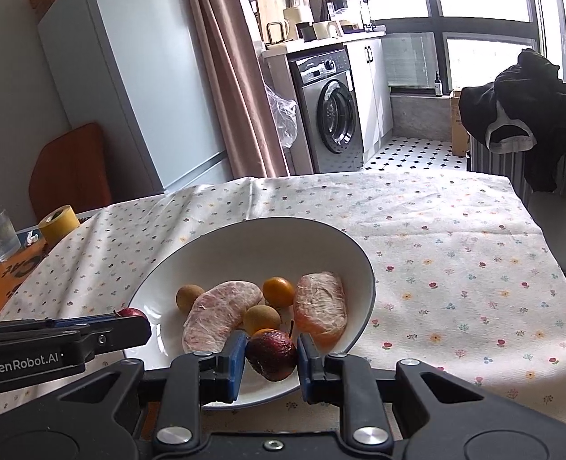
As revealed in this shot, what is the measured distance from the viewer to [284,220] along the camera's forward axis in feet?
1.093

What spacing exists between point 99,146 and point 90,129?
0.300 feet

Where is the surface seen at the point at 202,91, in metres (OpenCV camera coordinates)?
(-0.293, -0.519, 1.142)

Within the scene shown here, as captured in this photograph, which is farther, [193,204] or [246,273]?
[193,204]

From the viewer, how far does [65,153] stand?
1065mm

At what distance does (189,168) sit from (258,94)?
0.416 metres

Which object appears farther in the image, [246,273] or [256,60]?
[256,60]

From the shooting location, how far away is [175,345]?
25.9 centimetres

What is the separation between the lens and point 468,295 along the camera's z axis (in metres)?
0.244

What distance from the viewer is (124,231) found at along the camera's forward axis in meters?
0.497

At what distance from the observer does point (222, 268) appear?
32.9 centimetres

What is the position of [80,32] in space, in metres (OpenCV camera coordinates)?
(-0.670, -0.689, 0.831)

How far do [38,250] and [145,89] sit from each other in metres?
0.632

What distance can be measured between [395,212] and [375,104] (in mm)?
2217

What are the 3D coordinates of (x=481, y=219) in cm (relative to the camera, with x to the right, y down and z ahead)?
(21.9, -1.6, 32.3)

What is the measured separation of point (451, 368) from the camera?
0.631ft

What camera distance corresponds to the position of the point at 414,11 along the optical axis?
2.095 m

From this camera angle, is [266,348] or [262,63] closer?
[266,348]

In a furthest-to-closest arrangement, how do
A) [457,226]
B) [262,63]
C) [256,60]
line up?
[262,63]
[256,60]
[457,226]

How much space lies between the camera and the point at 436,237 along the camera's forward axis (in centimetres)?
31.8

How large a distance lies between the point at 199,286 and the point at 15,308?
0.333m

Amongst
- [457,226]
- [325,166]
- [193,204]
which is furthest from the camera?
[325,166]

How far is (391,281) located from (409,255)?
40mm
